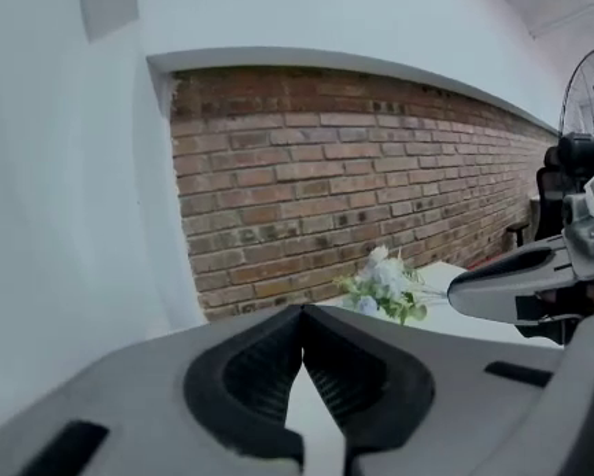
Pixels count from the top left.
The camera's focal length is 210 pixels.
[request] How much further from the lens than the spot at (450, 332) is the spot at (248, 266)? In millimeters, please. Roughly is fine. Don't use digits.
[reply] three hundred thirty-six millimetres
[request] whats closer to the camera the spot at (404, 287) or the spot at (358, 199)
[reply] the spot at (404, 287)
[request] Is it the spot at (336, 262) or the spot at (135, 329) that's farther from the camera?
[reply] the spot at (336, 262)
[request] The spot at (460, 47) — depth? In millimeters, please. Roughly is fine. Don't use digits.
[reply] five hundred seventy millimetres
